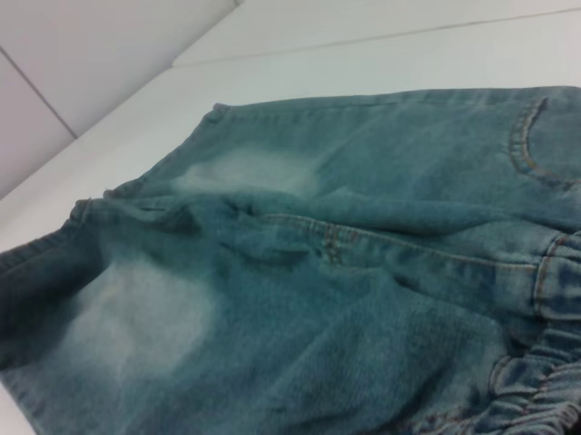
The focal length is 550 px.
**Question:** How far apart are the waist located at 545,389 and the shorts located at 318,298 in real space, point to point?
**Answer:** Best guess: 5.1 inches.

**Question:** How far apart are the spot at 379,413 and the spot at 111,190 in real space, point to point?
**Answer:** Best guess: 16.3 inches.

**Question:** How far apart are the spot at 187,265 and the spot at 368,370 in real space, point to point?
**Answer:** Best guess: 7.3 inches.

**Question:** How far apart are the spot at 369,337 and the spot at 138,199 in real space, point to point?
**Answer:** Best guess: 11.9 inches.

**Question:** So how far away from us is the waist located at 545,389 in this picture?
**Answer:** Estimated at 8.6 inches.

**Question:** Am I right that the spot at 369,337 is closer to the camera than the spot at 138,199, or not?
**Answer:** Yes.

